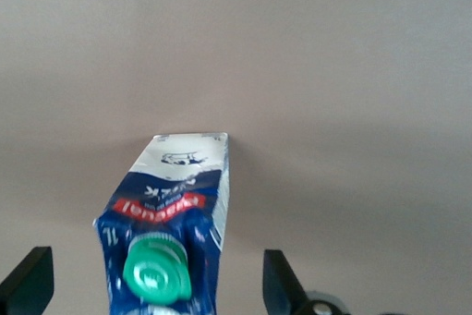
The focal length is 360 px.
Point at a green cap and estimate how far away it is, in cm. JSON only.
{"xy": [155, 270], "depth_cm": 16.9}
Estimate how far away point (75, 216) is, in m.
0.393
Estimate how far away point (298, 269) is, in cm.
37.6
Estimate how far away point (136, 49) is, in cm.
34.6
